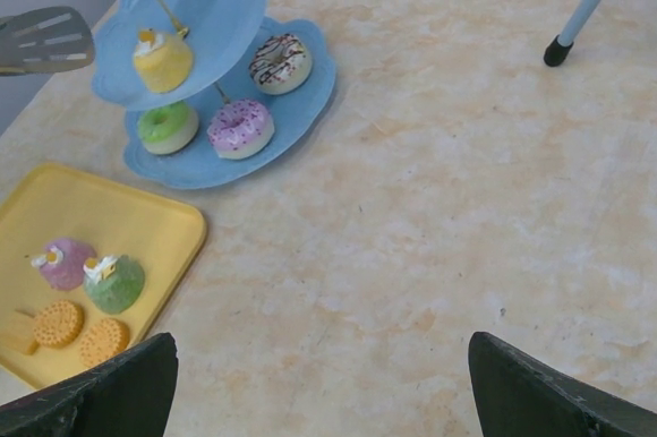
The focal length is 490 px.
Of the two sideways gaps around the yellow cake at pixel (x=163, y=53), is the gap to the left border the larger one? No
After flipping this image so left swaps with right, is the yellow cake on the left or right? Right
